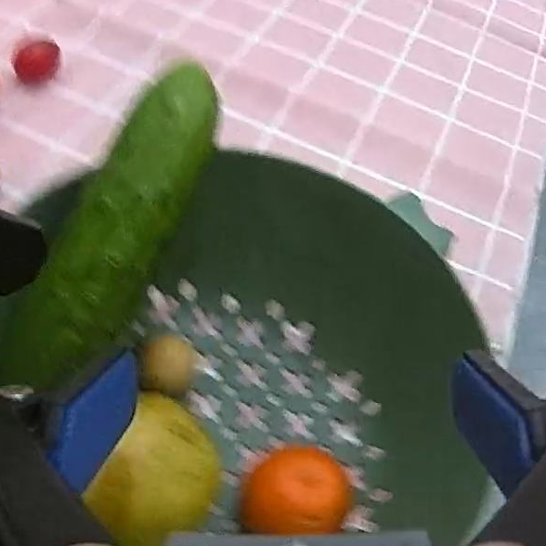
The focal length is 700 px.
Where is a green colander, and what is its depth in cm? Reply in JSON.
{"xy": [325, 315], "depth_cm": 30.9}
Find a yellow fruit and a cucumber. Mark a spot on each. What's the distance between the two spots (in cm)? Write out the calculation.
Yellow fruit: at (155, 487), depth: about 21.2 cm
Cucumber: at (87, 290), depth: about 22.7 cm
Difference in the image plane: about 6.8 cm
Depth difference = 22.7 - 21.2 = 1.5 cm
Straight-line distance = sqrt(difference in the image plane^2 + depth difference^2) = sqrt(6.8^2 + 1.5^2) = 7.0 cm
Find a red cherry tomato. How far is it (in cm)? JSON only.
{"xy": [36, 58], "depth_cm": 38.4}
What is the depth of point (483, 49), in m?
0.50
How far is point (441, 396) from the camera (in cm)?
25.7
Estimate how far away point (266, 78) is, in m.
0.43
